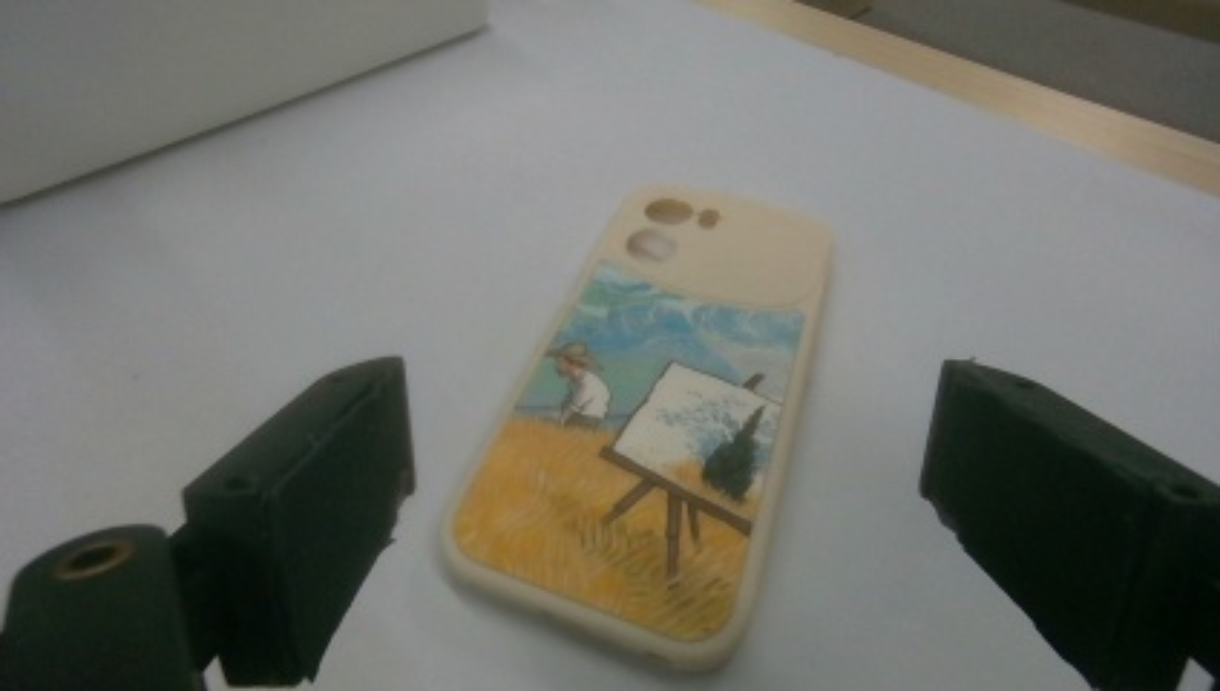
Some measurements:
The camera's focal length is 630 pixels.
Prompt: For my lab report, what is the width of the cream phone case in inches? A rough figure will do.
Response: 3

Prompt: I want to know how far the cream phone case is from the camera. (Unit: inches) A rough figure will do.
Response: 6

